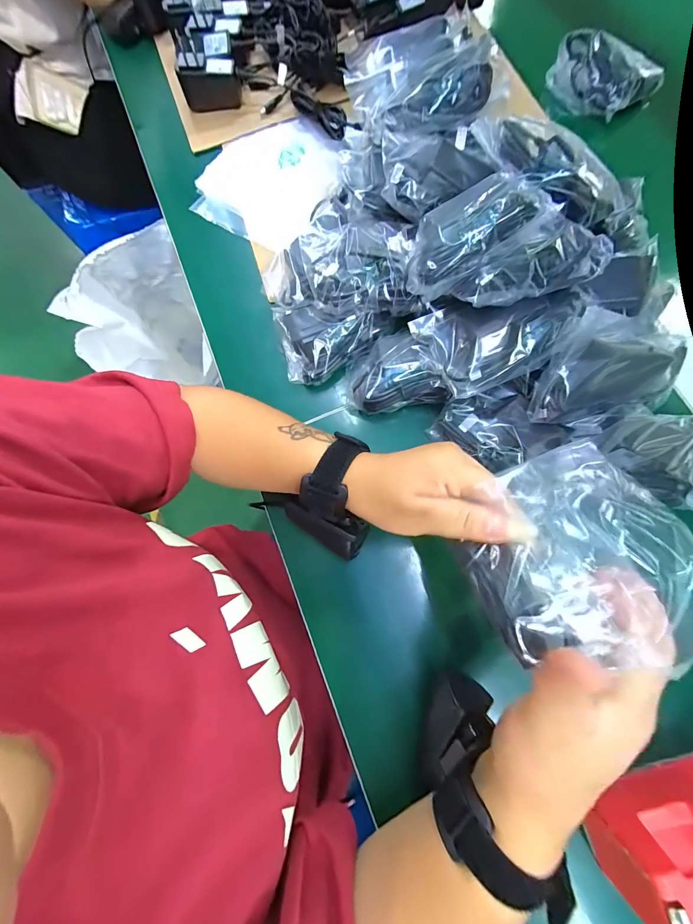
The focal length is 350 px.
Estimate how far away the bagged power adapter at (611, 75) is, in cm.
41.3
